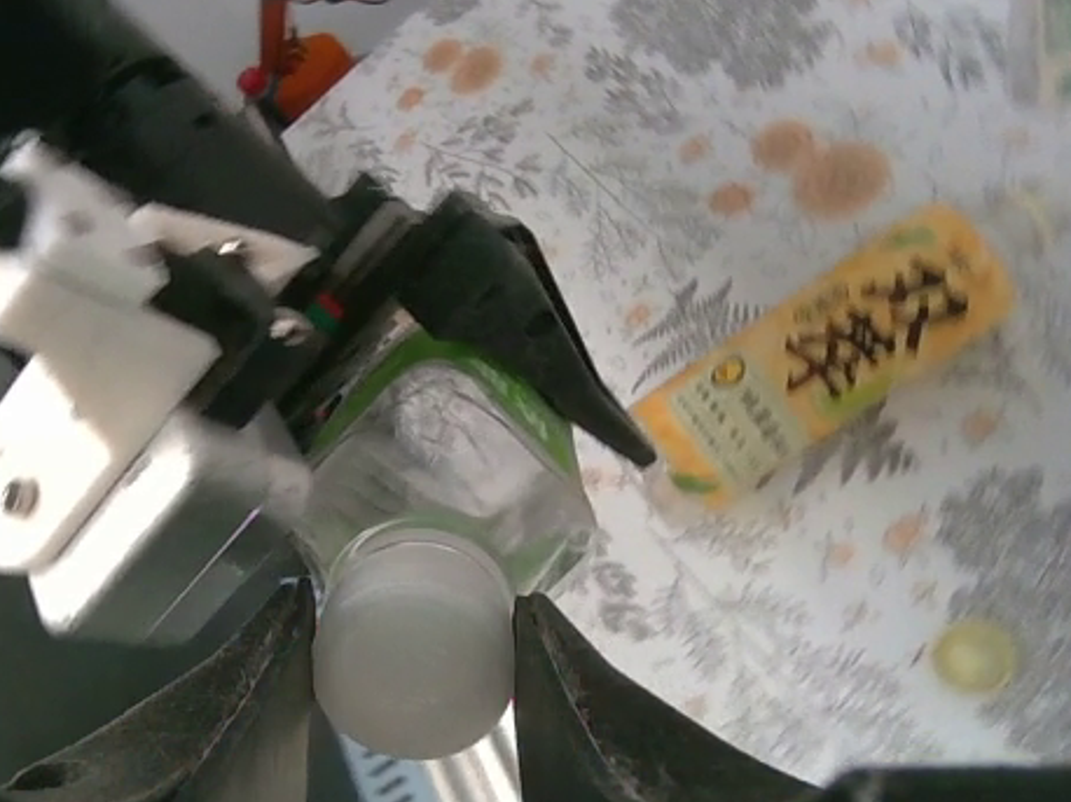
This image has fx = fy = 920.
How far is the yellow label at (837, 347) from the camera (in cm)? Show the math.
True span ≈ 15.3 cm
Edge pixels: (666, 462), (987, 248)
Span in pixels = √((987 - 666)² + (462 - 248)²) = 386 px
Distance from the camera = focal length × true span / span in pixels = 920 × 15.3 / 386 = 36.5 cm
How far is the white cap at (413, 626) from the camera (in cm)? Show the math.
True span ≈ 3.5 cm
Edge pixels: (413, 529), (413, 758)
Span in pixels = 758 - 529 = 229 px
Distance from the camera = focal length × true span / span in pixels = 920 × 3.5 / 229 = 14.1 cm
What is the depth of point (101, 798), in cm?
6.4
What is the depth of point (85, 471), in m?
0.131
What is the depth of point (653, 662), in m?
0.442
